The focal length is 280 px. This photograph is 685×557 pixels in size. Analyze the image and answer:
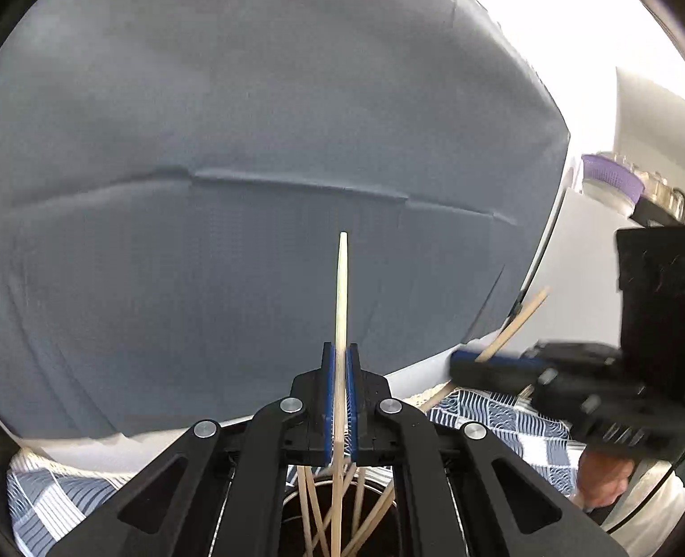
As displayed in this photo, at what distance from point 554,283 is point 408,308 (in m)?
0.603

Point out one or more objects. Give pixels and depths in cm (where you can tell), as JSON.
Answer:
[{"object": "pale wooden chopstick", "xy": [342, 288]}, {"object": "round metal holder", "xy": [294, 529]}, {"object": "large grey sheet", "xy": [249, 172], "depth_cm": 18.3}, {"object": "purple-lidded jar", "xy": [611, 180]}]

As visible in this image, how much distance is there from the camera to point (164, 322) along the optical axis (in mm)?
201

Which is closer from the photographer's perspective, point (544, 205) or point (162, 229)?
point (162, 229)

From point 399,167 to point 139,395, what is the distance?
1.196 ft

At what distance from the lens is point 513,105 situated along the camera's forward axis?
296mm

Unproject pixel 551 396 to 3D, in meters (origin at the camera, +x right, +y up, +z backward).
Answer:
(0.085, -0.047, -0.080)

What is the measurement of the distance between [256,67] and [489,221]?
1.284ft

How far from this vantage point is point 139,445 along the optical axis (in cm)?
24.6

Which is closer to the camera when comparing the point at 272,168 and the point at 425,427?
the point at 425,427

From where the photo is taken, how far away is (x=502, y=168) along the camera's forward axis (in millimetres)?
351

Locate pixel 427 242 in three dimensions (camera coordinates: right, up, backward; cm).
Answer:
(10.6, 4.5, -33.1)

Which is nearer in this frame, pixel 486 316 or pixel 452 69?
pixel 452 69

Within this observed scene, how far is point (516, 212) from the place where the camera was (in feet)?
1.447

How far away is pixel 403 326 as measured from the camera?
0.406 metres

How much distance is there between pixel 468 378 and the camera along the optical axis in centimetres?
11.1

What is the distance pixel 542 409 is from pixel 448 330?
1.473ft

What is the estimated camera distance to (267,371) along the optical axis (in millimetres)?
300
